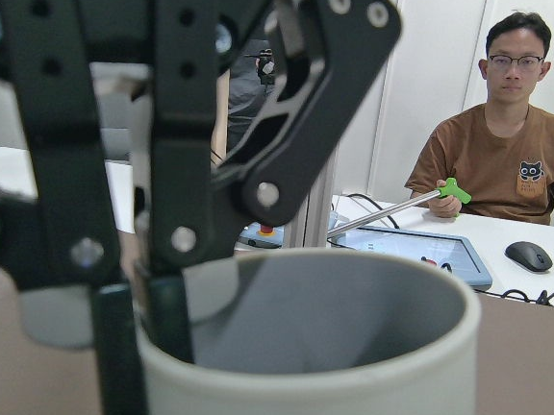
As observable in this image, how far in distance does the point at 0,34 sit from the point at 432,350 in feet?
0.330

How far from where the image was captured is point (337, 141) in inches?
4.28

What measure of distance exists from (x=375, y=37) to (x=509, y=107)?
59.05 inches

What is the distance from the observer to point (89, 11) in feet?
0.268

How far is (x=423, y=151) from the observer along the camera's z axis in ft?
5.127

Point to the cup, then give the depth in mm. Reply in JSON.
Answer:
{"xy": [317, 357], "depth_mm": 155}

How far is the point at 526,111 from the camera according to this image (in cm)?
143.0

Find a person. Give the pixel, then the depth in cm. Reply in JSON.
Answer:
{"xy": [511, 154], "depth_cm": 141.7}

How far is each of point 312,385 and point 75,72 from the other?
0.235ft

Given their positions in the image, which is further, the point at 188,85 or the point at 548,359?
the point at 548,359

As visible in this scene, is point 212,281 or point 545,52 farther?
point 545,52

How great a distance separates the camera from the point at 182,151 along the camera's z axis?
3.68 inches

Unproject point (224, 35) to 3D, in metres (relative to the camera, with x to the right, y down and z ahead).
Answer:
(-0.011, -0.036, 0.093)

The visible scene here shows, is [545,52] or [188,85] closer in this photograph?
[188,85]

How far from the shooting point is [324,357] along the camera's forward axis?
0.154m

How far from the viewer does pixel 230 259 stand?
104mm

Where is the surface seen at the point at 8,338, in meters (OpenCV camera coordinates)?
(-0.280, 0.137, 0.466)

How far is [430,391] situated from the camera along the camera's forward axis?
0.089 metres

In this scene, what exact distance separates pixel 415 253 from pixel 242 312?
0.844m
